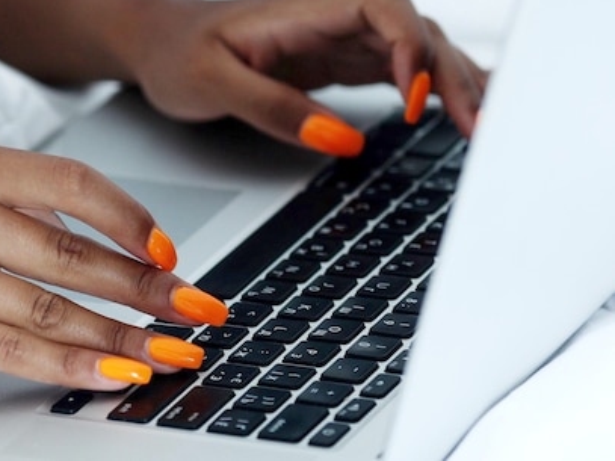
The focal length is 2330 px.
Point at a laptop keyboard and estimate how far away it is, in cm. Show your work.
Position in the image: (315, 300)
Edges: (200, 430), (460, 136)
Span in the image = √((460 - 200)² + (430 - 136)²) = 392 px
Real span ≈ 17.7 cm
Distance = focal length · real span / span in the image = 2330 · 17.7 / 392 = 105.2 cm
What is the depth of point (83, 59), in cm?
138.0
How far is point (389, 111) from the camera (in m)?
1.307
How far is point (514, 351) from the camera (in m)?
0.901
